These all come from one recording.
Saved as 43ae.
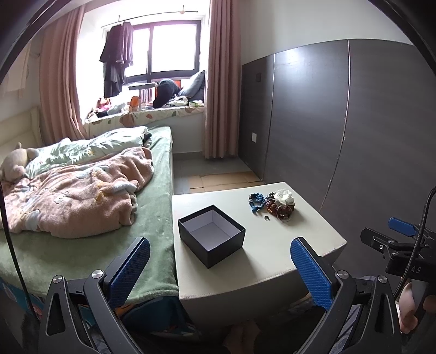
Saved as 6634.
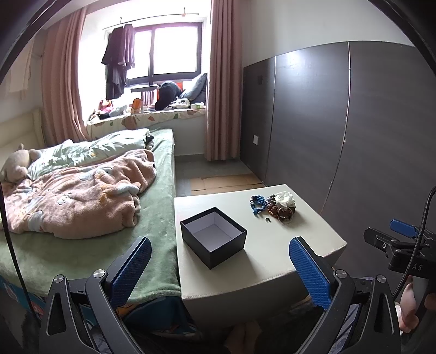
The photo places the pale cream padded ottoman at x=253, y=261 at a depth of 34 cm.
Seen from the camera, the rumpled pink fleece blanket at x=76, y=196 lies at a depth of 40 cm.
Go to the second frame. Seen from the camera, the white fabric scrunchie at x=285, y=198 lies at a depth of 50 cm.
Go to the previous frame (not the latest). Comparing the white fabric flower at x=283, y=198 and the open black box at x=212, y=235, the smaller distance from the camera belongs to the open black box.
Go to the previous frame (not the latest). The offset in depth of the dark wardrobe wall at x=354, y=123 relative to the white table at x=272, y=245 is 17 cm.
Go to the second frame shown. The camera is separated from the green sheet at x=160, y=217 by 47 cm.
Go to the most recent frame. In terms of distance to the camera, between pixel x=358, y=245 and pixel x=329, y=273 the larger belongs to pixel x=358, y=245.
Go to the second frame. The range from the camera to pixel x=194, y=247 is 35 cm.
